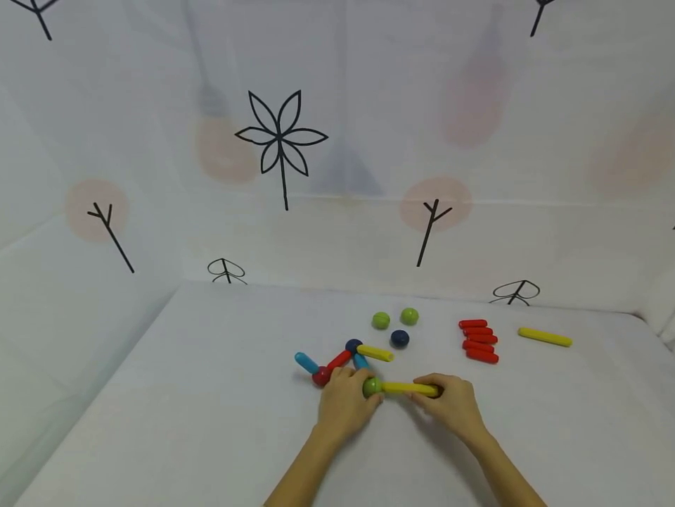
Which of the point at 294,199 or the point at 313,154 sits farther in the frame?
the point at 294,199

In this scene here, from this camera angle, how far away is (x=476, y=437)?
16.45 inches

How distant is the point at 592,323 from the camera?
68.0 centimetres

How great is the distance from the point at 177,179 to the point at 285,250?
0.25 m

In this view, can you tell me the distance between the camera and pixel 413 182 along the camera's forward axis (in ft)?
1.76

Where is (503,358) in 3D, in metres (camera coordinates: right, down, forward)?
(0.295, 0.206, 0.600)

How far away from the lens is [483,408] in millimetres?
509

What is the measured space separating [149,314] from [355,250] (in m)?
0.46

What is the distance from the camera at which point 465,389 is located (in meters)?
0.46

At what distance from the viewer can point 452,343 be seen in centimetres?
62.8

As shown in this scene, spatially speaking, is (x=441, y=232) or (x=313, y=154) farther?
(x=441, y=232)

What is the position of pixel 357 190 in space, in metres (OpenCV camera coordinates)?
(0.034, -0.118, 0.558)

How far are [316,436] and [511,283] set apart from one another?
493mm

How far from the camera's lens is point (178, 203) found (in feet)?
2.01

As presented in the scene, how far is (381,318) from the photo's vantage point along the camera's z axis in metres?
0.66

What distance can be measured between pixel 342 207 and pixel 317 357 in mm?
323

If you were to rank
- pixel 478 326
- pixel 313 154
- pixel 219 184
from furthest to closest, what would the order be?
pixel 478 326
pixel 219 184
pixel 313 154

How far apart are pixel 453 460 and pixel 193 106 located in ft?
2.16

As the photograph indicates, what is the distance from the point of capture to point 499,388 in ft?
1.78

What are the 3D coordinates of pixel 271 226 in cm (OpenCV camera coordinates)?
(-12.9, -5.8, 63.4)

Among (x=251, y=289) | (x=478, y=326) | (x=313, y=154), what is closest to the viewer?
(x=313, y=154)

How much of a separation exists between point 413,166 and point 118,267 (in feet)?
1.86

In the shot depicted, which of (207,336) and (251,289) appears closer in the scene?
(207,336)
